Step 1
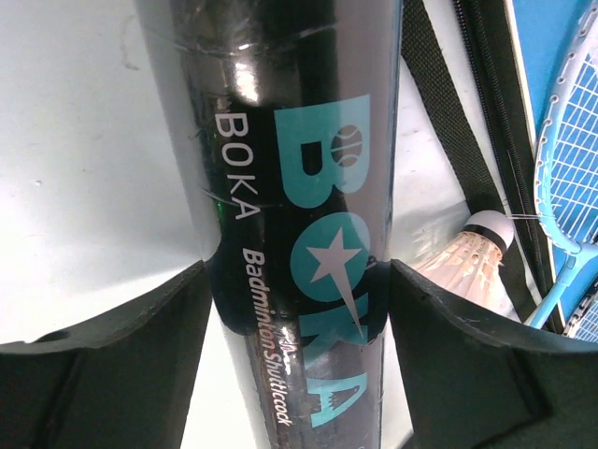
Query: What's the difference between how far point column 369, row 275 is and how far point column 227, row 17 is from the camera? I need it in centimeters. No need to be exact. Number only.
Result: 4
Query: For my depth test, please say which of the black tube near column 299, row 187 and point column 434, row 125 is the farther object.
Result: point column 434, row 125
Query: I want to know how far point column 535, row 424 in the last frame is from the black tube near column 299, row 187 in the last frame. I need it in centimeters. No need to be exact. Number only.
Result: 6
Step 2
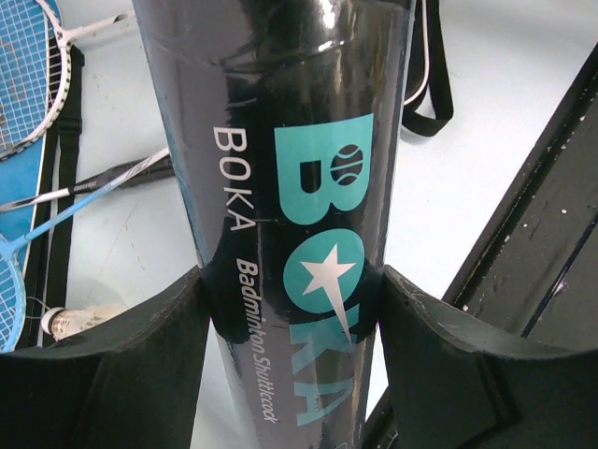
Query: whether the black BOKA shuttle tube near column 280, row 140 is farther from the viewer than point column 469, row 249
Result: Nope.
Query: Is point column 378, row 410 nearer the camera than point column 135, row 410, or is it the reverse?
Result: point column 135, row 410
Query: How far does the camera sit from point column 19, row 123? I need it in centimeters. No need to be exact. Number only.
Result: 37
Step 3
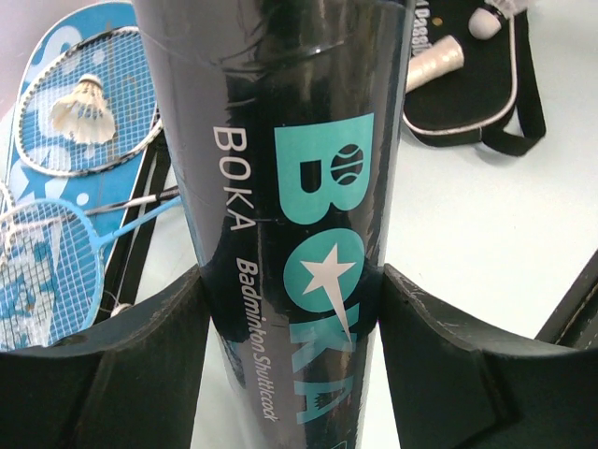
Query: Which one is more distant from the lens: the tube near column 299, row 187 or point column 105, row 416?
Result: tube near column 299, row 187
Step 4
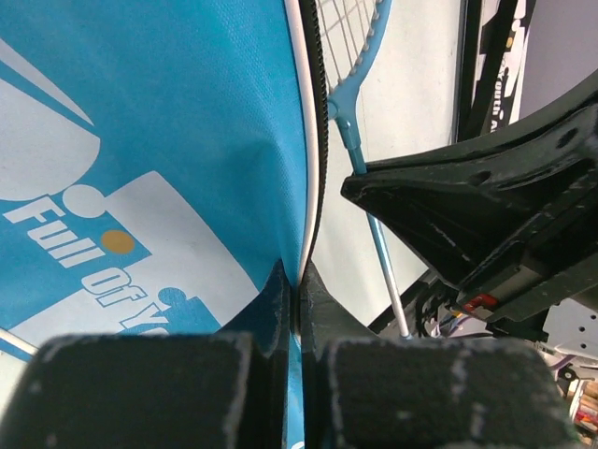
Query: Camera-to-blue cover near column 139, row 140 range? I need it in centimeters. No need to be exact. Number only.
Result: 18
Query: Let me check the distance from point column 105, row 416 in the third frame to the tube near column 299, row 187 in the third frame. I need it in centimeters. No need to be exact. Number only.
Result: 6
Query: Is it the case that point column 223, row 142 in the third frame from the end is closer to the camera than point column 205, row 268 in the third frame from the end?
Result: Yep.
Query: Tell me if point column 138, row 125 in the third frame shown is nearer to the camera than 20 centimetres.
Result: Nope.
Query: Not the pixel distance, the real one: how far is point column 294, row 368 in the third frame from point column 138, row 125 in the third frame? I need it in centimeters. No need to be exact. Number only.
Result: 40
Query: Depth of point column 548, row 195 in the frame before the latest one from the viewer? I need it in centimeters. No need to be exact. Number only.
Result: 31
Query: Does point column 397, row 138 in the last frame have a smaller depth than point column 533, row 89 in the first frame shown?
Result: Nope.
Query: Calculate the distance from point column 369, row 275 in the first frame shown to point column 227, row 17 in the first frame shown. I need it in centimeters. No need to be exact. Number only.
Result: 8
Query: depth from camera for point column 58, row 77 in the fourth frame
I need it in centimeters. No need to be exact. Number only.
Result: 16
